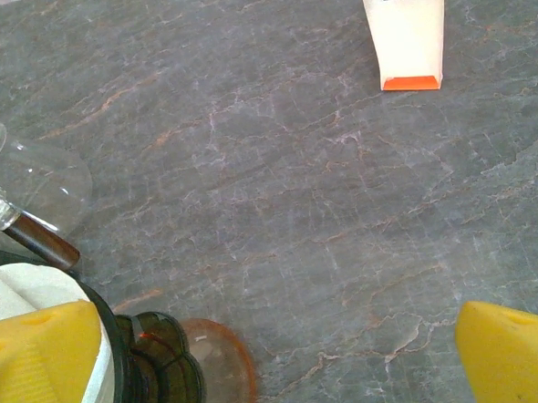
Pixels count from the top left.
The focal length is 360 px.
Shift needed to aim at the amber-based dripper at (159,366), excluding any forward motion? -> left: 6.8cm and down: 11.0cm
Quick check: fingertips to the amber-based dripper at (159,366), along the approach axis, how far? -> approximately 6.8cm
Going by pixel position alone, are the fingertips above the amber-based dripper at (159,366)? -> yes
